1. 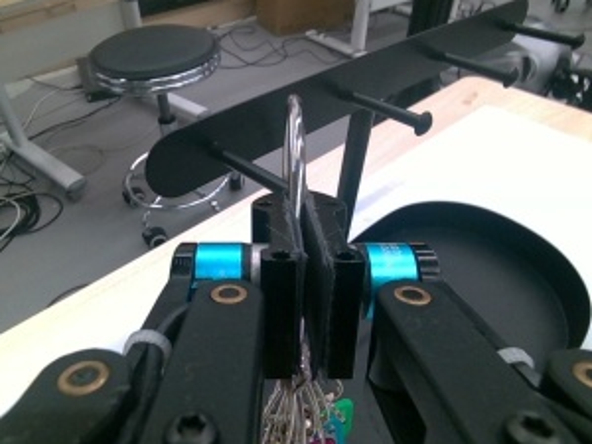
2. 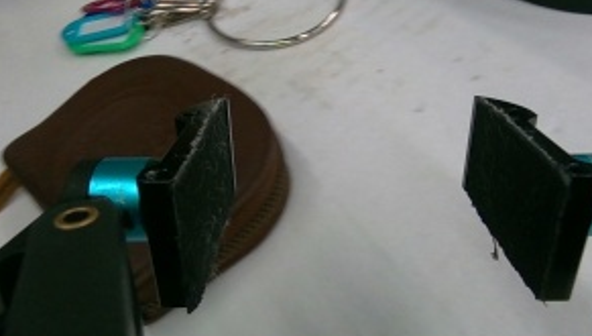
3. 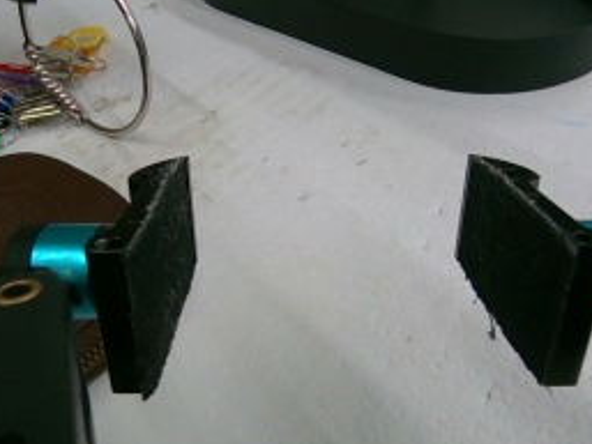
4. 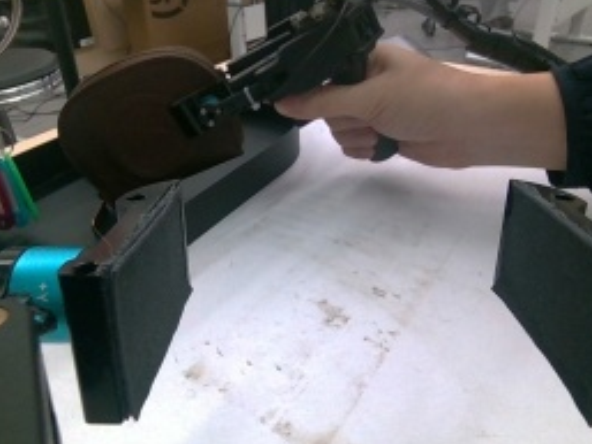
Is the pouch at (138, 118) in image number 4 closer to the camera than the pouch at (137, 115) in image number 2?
No
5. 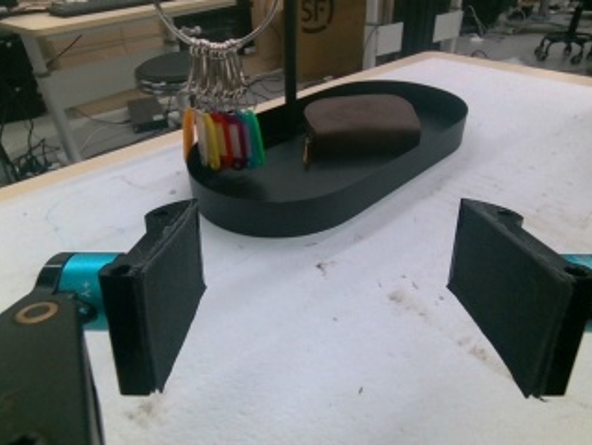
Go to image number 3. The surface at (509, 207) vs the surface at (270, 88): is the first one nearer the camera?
Yes
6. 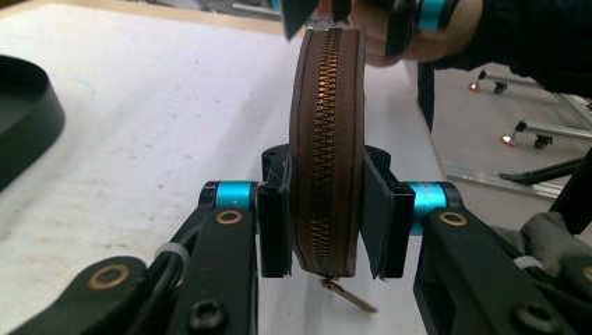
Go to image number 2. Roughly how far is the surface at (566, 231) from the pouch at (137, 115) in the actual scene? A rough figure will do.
156 mm
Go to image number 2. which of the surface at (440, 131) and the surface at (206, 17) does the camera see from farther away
The surface at (206, 17)
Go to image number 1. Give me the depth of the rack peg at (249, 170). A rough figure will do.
136 mm
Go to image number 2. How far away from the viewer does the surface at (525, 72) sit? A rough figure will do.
196 mm
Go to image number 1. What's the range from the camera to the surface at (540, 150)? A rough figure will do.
490 mm
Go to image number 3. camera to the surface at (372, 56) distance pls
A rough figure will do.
268 mm
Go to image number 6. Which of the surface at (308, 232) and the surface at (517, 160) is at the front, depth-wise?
The surface at (308, 232)
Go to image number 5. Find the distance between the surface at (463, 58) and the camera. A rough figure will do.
662 mm
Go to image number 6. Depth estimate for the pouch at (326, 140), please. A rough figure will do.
92 mm
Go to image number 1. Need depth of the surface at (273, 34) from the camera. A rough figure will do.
2463 mm
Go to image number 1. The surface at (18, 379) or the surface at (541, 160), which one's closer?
The surface at (18, 379)
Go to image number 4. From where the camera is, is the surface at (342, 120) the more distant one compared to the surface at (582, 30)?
No
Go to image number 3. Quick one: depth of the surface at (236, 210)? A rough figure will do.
212 mm
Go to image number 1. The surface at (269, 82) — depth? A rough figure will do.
2004 mm
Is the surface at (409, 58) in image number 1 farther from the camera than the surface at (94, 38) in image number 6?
No
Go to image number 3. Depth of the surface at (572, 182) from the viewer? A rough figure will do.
203 mm
